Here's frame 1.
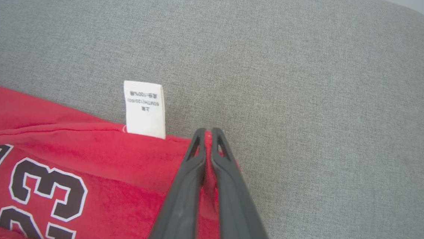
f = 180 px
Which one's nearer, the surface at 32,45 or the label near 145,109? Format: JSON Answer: {"result": "label near 145,109"}
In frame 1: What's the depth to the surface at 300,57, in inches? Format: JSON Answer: {"result_in": 7.9}
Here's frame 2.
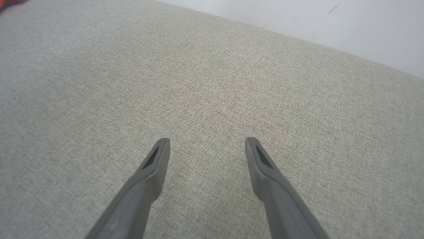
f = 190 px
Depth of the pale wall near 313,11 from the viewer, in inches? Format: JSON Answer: {"result_in": 13.2}
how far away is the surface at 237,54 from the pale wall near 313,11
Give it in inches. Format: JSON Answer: {"result_in": 9.4}
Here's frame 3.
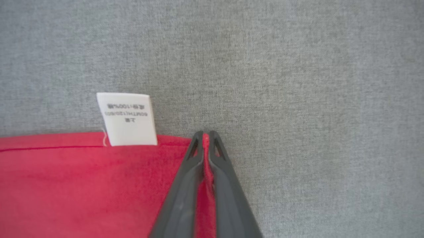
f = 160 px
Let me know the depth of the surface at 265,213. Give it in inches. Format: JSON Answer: {"result_in": 4.0}
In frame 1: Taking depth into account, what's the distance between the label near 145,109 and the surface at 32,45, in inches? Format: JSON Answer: {"result_in": 7.7}
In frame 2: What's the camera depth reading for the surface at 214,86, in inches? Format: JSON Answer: {"result_in": 6.6}
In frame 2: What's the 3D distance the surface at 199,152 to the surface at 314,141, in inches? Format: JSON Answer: {"result_in": 3.3}
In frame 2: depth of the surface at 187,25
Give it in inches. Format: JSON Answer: {"result_in": 9.6}
